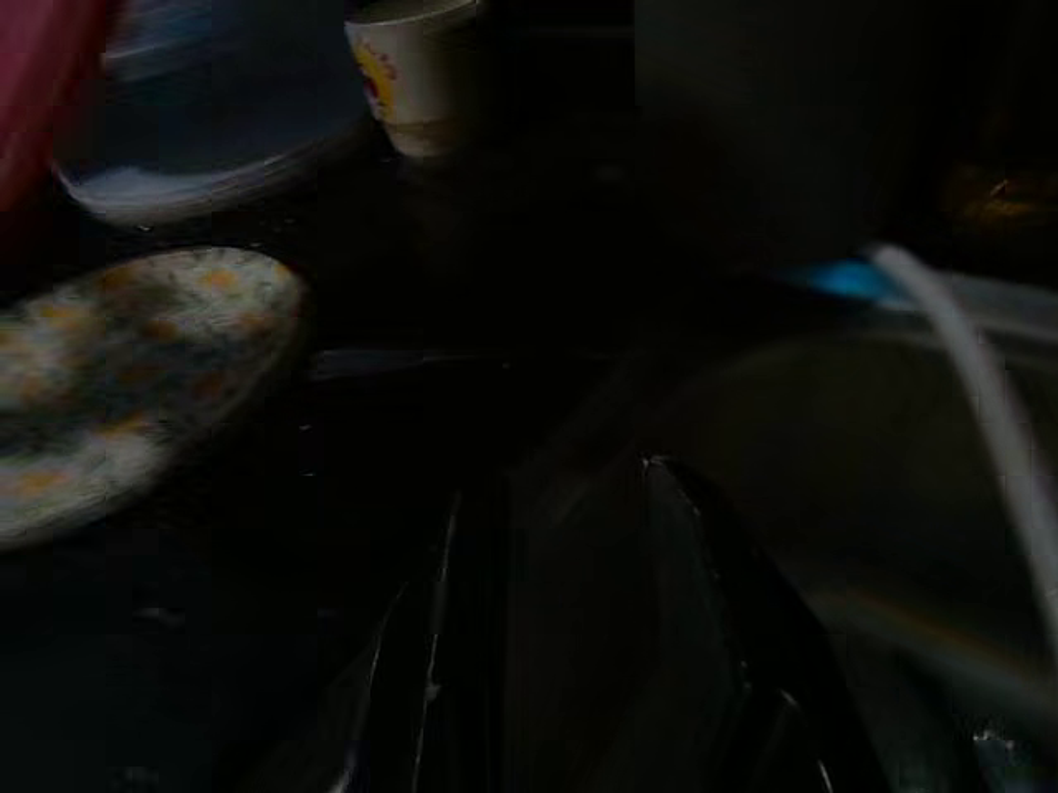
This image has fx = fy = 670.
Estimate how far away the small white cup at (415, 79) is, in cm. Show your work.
True size ≈ 6.8 cm
Endpoints: (366, 79), (476, 79)
Apparent size = 476 - 366 = 110 px
Depth = focal length × true size / apparent size = 670 × 6.8 / 110 = 41.4 cm
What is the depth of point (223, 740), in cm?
17.2
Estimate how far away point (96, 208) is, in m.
0.45
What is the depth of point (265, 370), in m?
0.29
